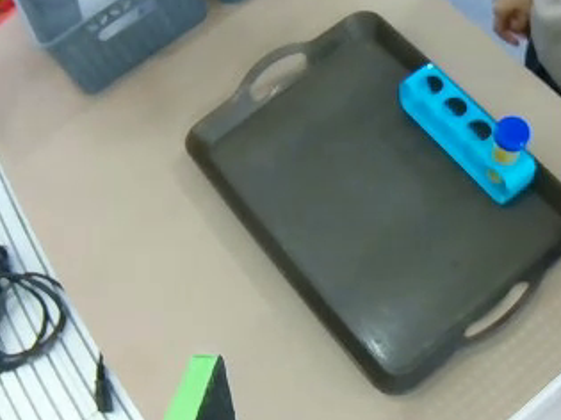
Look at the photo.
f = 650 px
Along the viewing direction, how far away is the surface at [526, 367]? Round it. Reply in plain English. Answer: Roughly 24 inches from the viewpoint.
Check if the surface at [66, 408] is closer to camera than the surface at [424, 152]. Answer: no
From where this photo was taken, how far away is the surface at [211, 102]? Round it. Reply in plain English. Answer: Looks like 31 inches.
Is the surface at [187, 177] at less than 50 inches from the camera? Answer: yes
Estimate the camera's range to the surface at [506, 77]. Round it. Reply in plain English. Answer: It's roughly 29 inches from the lens.
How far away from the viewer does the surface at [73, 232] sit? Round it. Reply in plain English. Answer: Depth: 30 inches.
